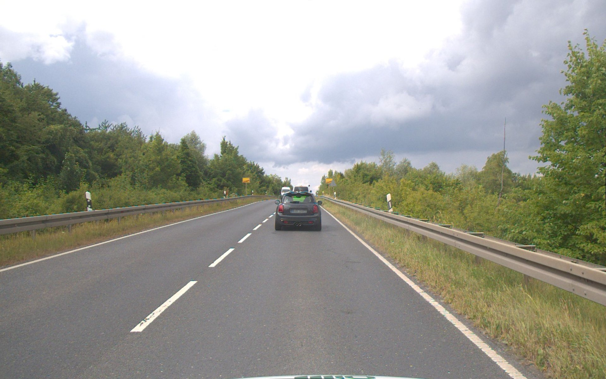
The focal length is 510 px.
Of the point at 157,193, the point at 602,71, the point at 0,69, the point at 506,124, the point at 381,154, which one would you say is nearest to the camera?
the point at 602,71

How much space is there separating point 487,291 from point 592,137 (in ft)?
15.7

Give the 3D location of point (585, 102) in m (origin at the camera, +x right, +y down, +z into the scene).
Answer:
(5.16, -1.48, 9.47)

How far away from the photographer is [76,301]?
6900 millimetres

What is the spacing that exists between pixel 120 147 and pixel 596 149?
70.4m

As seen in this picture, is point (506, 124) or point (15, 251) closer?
point (15, 251)

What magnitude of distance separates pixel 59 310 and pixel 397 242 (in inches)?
325

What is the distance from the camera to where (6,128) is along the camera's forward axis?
40355mm

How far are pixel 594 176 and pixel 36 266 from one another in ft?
35.9

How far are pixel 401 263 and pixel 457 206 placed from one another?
27.5 ft

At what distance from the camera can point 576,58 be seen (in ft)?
33.5

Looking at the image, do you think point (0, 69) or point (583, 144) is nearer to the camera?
point (583, 144)

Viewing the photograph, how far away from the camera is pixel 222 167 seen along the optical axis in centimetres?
7272

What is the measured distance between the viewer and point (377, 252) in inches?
489

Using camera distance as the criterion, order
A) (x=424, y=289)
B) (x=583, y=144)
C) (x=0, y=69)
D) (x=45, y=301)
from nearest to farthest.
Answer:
(x=45, y=301) < (x=424, y=289) < (x=583, y=144) < (x=0, y=69)

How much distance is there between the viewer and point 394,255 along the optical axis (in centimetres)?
1158

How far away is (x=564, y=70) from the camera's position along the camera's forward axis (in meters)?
11.0

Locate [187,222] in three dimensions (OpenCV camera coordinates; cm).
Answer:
(-533, 152, 2261)

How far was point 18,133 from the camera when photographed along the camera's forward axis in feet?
134

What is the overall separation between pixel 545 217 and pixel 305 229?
1002 cm

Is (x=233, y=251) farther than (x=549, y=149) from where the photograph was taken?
Yes

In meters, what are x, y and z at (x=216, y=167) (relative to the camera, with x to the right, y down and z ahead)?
(-13.36, -2.64, 73.99)

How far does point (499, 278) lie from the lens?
7164mm
